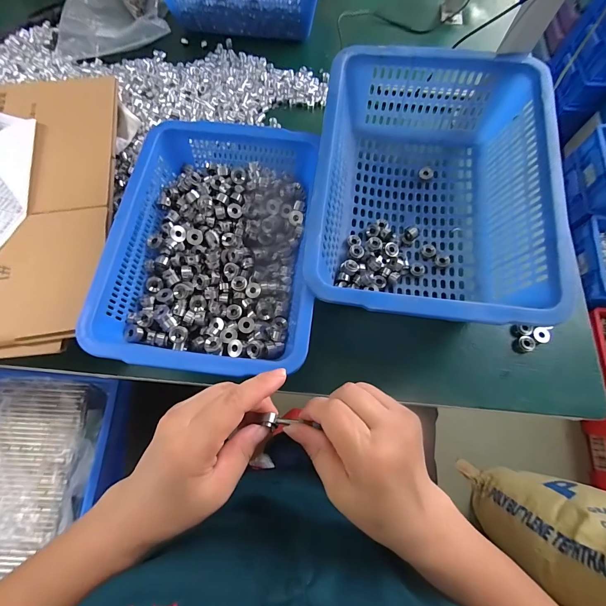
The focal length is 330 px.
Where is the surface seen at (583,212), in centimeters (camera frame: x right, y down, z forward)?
(110.6, -35.7, 129.8)

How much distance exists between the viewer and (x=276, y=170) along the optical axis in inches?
17.86

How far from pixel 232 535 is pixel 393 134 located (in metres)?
0.549

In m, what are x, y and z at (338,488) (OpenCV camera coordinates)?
(0.025, 0.131, 0.233)

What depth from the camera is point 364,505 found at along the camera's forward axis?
0.215 metres

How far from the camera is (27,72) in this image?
54.7cm

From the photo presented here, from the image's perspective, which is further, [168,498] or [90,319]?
[90,319]

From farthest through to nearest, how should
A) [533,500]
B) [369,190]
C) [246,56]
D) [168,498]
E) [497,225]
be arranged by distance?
[533,500], [246,56], [369,190], [497,225], [168,498]

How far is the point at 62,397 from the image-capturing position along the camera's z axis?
70.6cm

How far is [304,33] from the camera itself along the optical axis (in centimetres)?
59.6

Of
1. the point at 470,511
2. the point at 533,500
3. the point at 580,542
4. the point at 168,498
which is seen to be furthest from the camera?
the point at 470,511

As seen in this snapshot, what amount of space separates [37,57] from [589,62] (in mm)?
1862

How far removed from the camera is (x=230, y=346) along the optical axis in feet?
1.203

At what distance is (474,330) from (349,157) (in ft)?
1.027

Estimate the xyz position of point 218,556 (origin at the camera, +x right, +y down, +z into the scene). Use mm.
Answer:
(-60, 179, 232)

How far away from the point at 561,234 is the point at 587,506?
2.592 feet

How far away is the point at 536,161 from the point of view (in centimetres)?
39.0

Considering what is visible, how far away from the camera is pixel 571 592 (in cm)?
66.7

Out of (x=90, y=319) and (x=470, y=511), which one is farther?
(x=470, y=511)

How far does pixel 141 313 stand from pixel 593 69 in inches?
75.06

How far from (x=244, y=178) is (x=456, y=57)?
1.036ft

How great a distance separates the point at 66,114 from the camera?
19.05 inches

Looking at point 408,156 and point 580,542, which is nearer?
point 408,156
